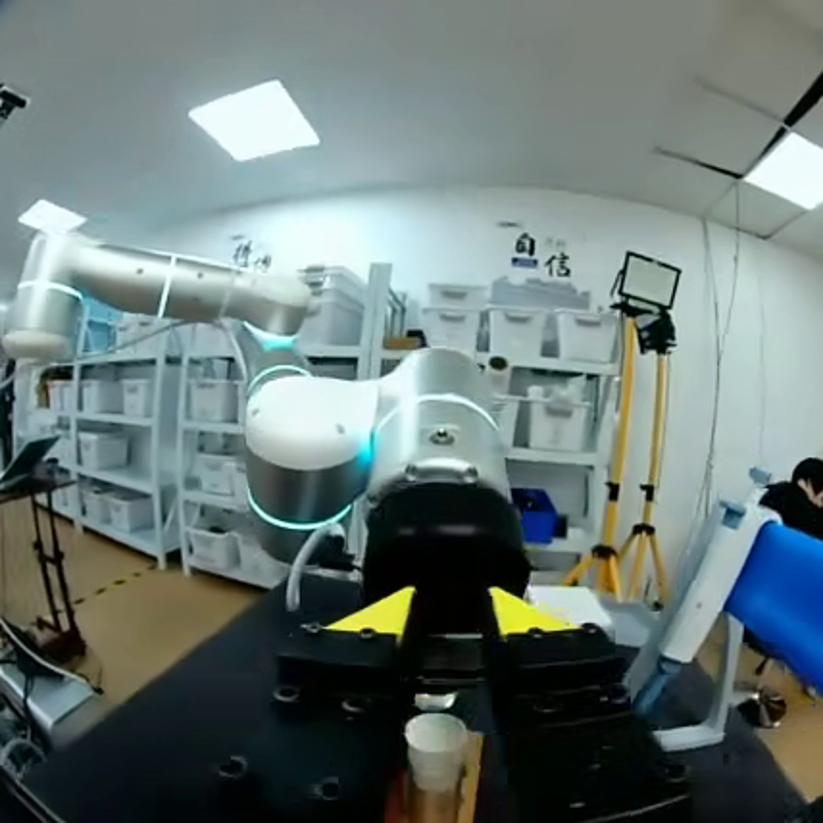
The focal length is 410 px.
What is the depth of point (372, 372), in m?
1.85
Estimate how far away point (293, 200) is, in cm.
238.8
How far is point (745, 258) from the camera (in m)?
2.11
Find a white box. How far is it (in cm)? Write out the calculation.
Position in the image: (516, 331)
Endpoints: (491, 334), (543, 334)
Apparent size = 543 - 491 = 52 px
Real size ~ 24.3 cm
Distance = focal length * real size / apparent size = 410 * 24.3 / 52 = 191.6 cm
